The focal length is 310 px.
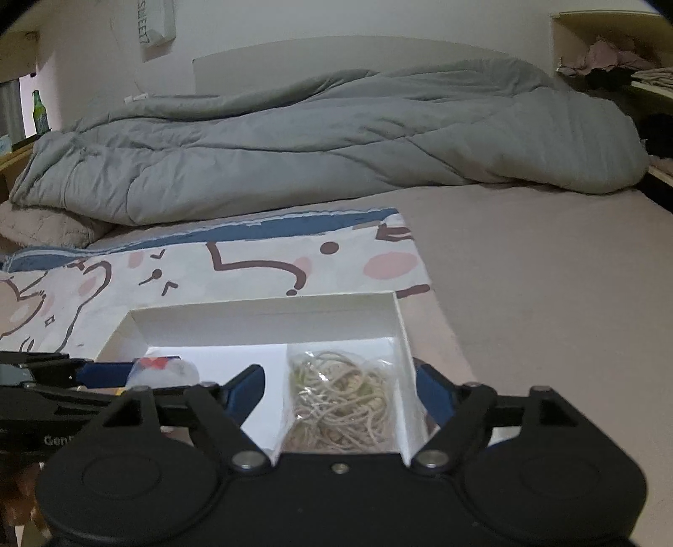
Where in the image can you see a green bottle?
(39,111)

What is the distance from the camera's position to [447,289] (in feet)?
1.13

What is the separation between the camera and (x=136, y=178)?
0.55m

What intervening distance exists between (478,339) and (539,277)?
0.15 m

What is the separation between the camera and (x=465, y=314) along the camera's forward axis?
0.31 m

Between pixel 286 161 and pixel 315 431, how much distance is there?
1.685 feet

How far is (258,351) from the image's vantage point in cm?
27.2

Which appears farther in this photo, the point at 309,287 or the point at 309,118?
the point at 309,118

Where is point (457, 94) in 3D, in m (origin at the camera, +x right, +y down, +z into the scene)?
(0.311, -0.539, 0.687)

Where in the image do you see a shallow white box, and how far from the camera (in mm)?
(261, 314), 264 mm

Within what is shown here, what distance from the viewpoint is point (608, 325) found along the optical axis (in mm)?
263

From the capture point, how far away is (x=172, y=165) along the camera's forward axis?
1.863ft

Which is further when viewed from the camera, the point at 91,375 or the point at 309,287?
the point at 309,287

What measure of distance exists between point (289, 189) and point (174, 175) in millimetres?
258

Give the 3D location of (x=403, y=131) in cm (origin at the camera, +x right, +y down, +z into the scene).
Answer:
(11.8, -31.8, 55.4)

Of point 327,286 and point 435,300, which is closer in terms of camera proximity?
point 435,300

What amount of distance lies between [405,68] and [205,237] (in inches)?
29.82

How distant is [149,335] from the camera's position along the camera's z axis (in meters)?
0.28

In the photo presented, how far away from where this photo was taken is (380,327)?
26.8 cm
